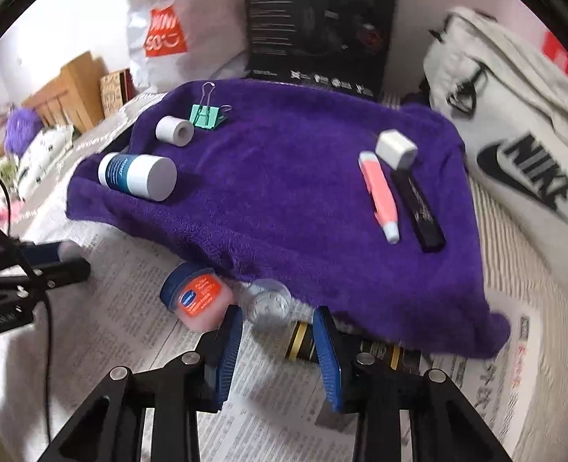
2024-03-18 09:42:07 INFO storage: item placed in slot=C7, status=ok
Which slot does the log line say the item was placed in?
Slot C7
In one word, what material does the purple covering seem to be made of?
Fabric
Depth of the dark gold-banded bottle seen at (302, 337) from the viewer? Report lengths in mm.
119
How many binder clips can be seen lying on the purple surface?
Just one
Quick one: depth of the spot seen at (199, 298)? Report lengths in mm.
122
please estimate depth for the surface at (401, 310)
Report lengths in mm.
101
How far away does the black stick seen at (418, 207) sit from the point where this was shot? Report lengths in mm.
165
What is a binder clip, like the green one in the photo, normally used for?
It is used to hold sheets of paper together.
